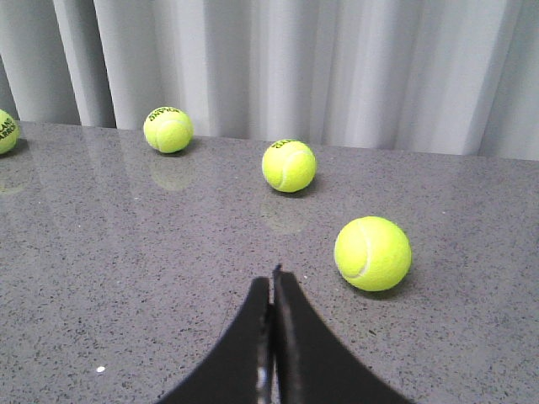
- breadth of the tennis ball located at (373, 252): 66 millimetres
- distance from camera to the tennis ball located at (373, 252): 352 millimetres
